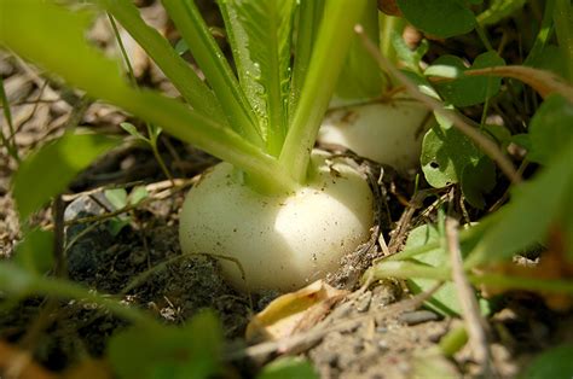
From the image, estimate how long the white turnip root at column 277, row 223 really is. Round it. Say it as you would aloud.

seven centimetres

